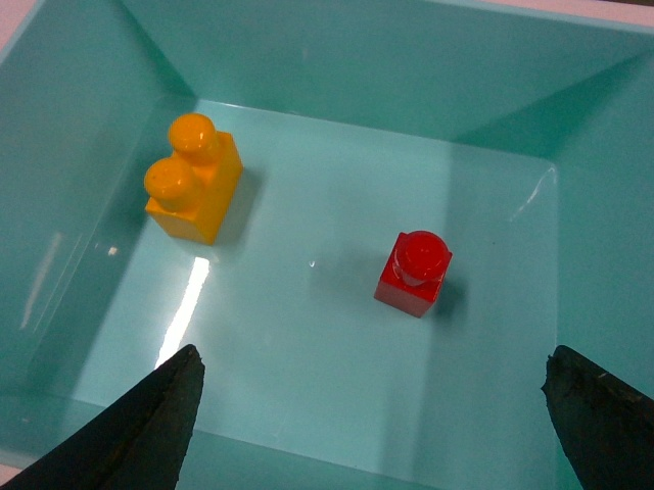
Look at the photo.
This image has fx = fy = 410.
Q1. How far does the point at column 93, row 361 lie from the point of view of this shot (millimeters)?
A1. 235mm

Q2. what is distance between the point at column 93, row 361 and the yellow-orange two-stud brick at column 193, row 189
Answer in millimeters.
A2. 116mm

Q3. How far does the yellow-orange two-stud brick at column 193, row 189 lie from the point of view of this shot (millimeters)?
A3. 220mm

Q4. How far does the red block at column 412, row 272 sit from the point at column 228, row 149 (millimeters)?
A4. 132mm

